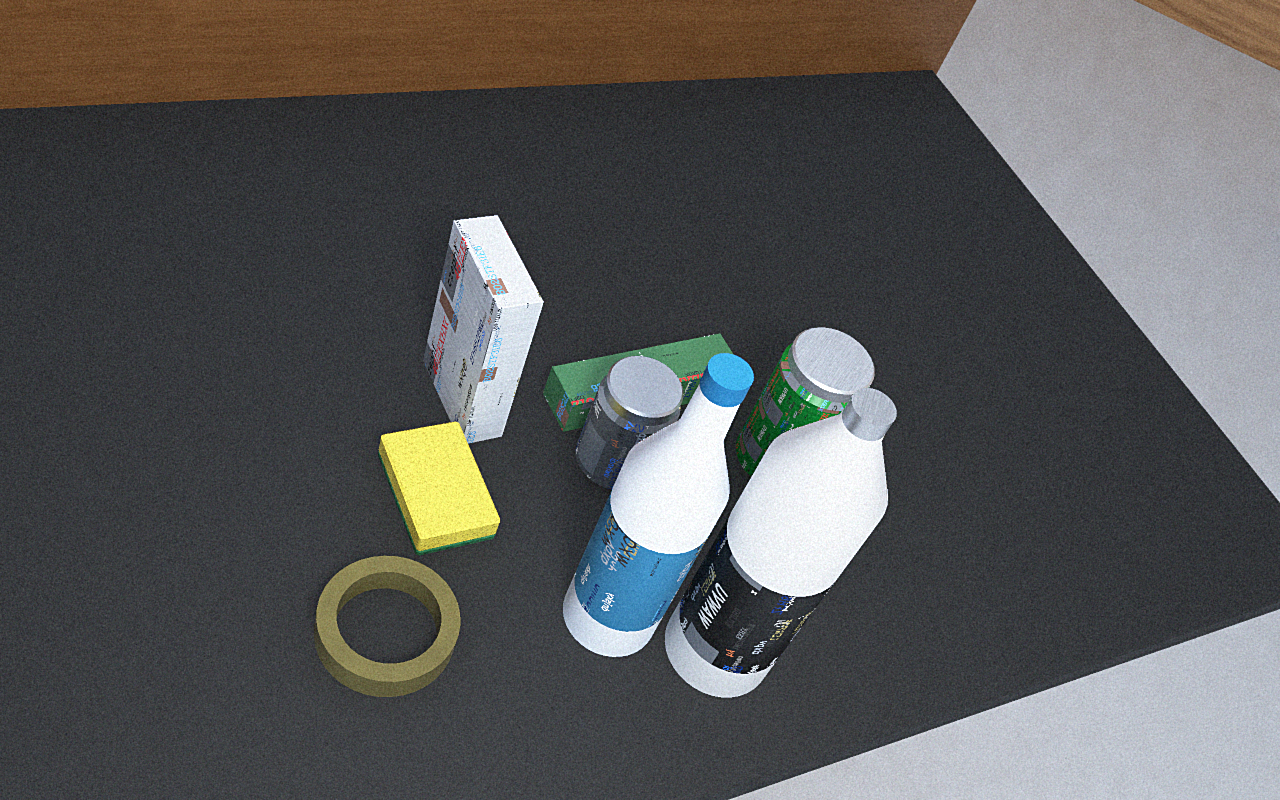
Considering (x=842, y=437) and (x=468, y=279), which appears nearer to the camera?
(x=842, y=437)

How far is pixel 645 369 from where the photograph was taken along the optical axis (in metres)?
1.033

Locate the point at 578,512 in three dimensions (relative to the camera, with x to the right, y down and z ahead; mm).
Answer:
(-52, 94, 1055)

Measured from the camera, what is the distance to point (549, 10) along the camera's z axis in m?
1.334

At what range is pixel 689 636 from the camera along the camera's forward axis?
3.126ft

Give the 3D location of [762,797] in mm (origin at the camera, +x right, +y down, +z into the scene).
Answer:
(168, 544, 1721)

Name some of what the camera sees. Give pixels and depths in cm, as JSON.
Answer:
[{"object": "sponge", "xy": [437, 488], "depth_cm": 99.9}]

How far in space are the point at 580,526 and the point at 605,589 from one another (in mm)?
136

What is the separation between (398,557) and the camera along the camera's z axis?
95.3cm

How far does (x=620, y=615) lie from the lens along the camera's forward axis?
93.1 cm

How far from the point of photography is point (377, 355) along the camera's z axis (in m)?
1.103

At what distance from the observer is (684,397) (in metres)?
1.154

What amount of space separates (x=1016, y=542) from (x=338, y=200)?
720 mm

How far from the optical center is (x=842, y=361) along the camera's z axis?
1.048 m

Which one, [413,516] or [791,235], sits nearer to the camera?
[413,516]

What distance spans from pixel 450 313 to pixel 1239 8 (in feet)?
10.686

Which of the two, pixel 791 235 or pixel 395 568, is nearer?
pixel 395 568

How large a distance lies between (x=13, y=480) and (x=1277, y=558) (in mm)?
1149
